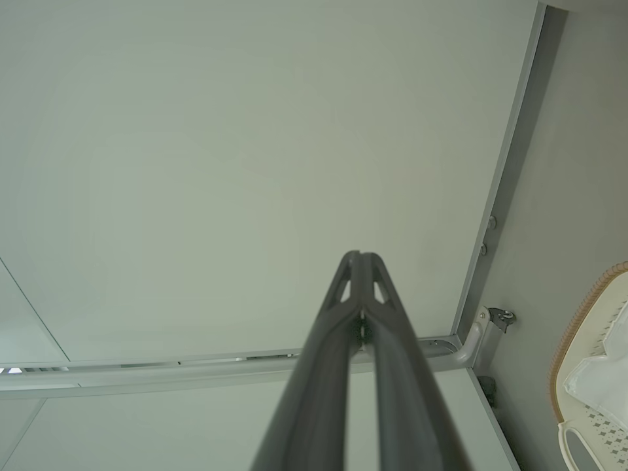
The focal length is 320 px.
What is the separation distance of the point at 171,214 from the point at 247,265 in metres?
0.21

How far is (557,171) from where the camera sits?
1.967ft

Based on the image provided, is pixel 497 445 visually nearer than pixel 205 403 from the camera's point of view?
Yes

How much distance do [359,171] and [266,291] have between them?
405mm

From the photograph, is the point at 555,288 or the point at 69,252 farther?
the point at 69,252

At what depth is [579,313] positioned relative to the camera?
1.286ft

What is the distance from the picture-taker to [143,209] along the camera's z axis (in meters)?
0.74

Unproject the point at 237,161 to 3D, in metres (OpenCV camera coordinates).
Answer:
(-0.158, -0.156, 0.699)

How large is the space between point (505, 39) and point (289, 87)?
1.393 ft

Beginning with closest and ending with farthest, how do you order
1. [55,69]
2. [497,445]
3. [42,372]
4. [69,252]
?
[55,69] < [497,445] < [69,252] < [42,372]

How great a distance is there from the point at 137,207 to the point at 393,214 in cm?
57.6

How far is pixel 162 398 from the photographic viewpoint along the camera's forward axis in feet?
2.81

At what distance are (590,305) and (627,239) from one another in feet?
0.58

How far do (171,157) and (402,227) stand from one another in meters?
0.54

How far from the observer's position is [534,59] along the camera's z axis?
2.100 ft

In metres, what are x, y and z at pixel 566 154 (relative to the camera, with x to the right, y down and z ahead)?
(0.494, -0.161, 0.573)

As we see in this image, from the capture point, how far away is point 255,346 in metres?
0.98

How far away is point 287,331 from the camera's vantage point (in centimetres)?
95.6

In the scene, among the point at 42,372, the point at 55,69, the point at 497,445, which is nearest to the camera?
the point at 55,69

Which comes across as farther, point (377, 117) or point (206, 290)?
point (206, 290)

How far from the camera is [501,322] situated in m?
0.75

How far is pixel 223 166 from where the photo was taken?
70.4 centimetres

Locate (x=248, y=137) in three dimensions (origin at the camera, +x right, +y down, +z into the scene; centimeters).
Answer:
(-13.3, -20.0, 67.5)
